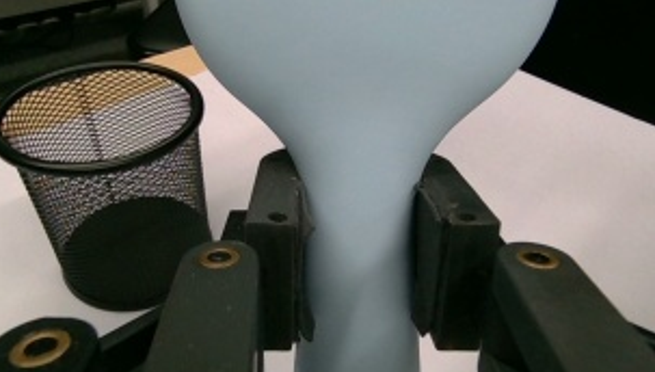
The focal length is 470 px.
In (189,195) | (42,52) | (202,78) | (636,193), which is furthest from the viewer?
(42,52)

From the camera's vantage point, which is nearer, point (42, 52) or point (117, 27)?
point (42, 52)

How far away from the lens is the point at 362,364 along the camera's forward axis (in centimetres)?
9.1

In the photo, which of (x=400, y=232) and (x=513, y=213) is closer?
(x=400, y=232)

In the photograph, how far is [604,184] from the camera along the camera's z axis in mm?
359

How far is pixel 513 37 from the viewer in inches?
2.92

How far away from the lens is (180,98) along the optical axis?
23.4cm

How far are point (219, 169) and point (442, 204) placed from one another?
267 millimetres

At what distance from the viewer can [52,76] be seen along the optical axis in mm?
223

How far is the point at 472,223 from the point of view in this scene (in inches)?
3.02

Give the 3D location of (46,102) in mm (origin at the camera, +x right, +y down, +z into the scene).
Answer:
(-137, -41, 226)

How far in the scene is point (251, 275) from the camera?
6.8 cm

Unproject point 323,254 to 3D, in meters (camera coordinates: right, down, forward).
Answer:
(-0.001, 0.013, 0.093)

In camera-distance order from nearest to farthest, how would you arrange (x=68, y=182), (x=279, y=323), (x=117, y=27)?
(x=279, y=323), (x=68, y=182), (x=117, y=27)

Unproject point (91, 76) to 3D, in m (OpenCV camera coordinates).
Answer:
(-0.120, -0.055, 0.236)

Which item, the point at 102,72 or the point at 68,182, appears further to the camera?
the point at 102,72

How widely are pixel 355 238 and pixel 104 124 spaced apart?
21.1 centimetres

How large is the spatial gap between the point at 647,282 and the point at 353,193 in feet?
0.923

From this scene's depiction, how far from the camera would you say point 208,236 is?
265mm

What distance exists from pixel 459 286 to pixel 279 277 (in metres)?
0.030

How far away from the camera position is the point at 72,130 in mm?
244

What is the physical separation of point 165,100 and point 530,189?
260 millimetres

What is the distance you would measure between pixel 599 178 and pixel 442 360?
220mm
